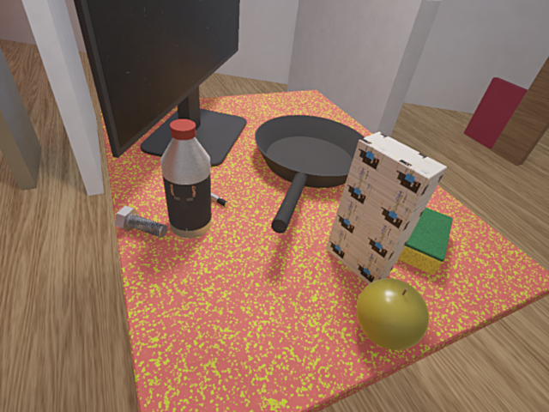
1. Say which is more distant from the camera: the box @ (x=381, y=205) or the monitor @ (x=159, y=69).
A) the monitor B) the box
A)
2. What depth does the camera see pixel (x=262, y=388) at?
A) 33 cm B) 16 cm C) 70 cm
A)
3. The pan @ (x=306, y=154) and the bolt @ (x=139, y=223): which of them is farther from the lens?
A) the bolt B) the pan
B)
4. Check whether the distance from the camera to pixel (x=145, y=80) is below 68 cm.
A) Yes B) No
A)
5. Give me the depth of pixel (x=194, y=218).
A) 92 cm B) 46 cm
B)
